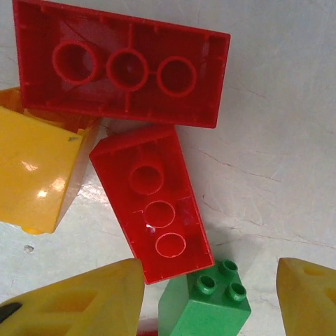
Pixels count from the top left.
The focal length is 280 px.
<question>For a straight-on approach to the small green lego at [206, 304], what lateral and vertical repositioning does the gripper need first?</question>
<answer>0.1 in to the left, then 1.3 in down</answer>
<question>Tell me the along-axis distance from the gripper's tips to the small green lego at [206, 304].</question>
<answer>0.5 in</answer>
